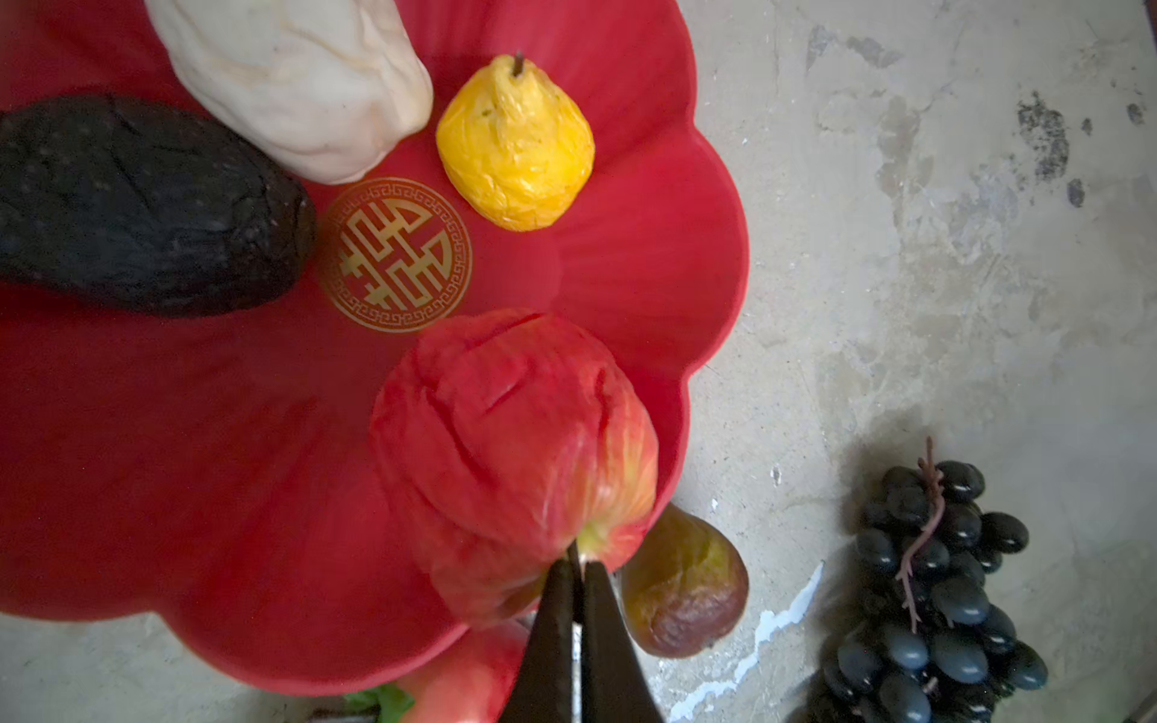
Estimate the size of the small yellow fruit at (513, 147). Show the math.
Actual span ~ 4.8 cm
Opposite edges: (464, 197), (567, 95)
Span in the image = sqrt((567 - 464)**2 + (197 - 95)**2) = 145 px
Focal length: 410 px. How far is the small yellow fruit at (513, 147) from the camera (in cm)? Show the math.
Depth = focal length * actual span / span in the image = 410 * 4.8 / 145 = 13.6 cm
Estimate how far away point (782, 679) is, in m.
0.21
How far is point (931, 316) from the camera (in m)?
0.24
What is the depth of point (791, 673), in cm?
20.9
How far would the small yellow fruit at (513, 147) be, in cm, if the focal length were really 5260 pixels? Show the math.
Depth = focal length * actual span / span in the image = 5260 * 4.8 / 145 = 174.1 cm
